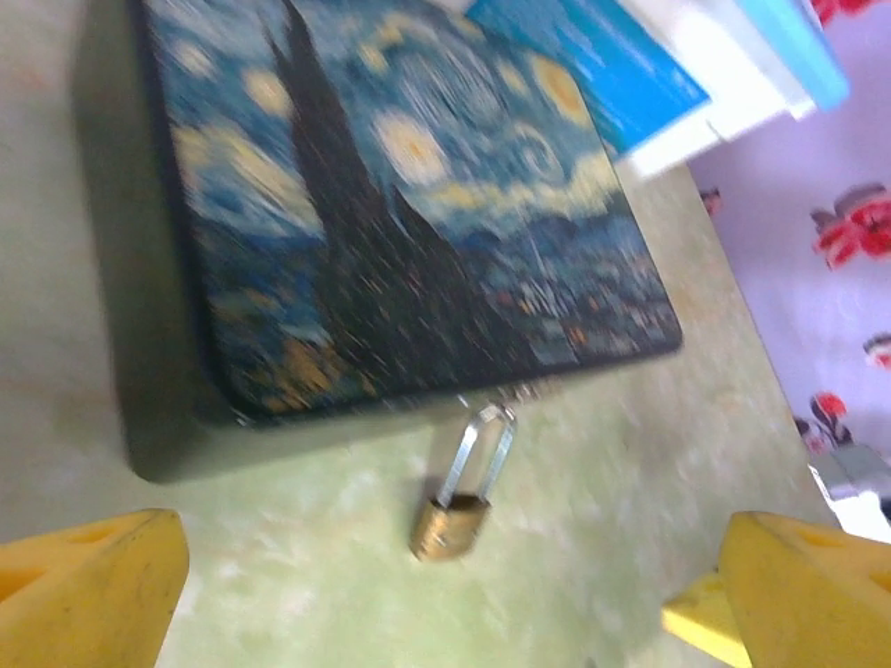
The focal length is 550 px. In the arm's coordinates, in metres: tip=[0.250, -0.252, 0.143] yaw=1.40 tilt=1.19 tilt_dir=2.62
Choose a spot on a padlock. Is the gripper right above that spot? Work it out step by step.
Padlock: pixel (448, 521)
Going straight down, the gripper lands at: (203, 575)
Error right in the image ≈ 0.086 m
Error up in the image ≈ 0.027 m
Image right, in the arm's axes = (cos(yaw), sin(yaw)) = (cos(1.40), sin(1.40)) = (0.170, 0.985)
Image up, in the arm's axes = (-sin(yaw), cos(yaw)) = (-0.985, 0.170)
Move = error right · image right + error up · image up = 0.086 · (0.170, 0.985) + 0.027 · (-0.985, 0.170) = (-0.012, 0.089) m
Goal = tip + move = (0.250, -0.252) + (-0.012, 0.089) = (0.238, -0.163) m
Distance to move = √((-0.012)² + 0.089²) = 0.090 m
Lined up (within 0.02 m)? 0.090 ≥ 0.02, so no
